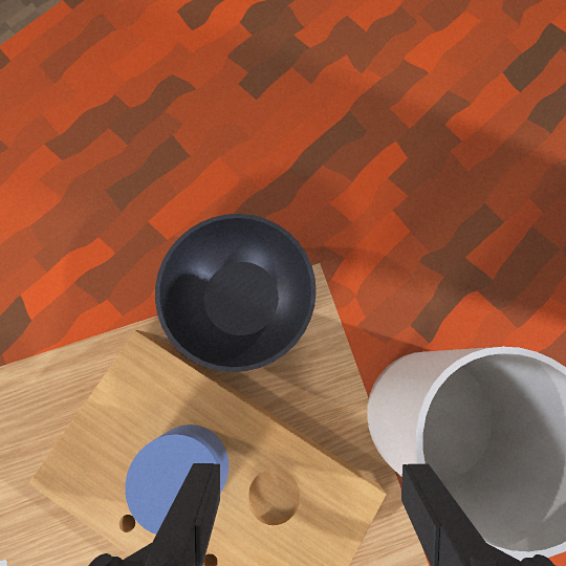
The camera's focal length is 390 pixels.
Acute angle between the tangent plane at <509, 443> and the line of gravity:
0 deg
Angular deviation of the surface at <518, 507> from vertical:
0 deg
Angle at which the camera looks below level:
79 deg
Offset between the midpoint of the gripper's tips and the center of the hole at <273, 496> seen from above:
0.036 m
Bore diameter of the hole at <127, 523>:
0.010 m
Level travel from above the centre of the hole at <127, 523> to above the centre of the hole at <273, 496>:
0.087 m
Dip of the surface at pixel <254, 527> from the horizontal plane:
0 deg
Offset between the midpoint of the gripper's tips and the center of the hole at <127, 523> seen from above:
0.112 m
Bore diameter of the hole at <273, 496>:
0.031 m
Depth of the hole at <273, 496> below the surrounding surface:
0.007 m
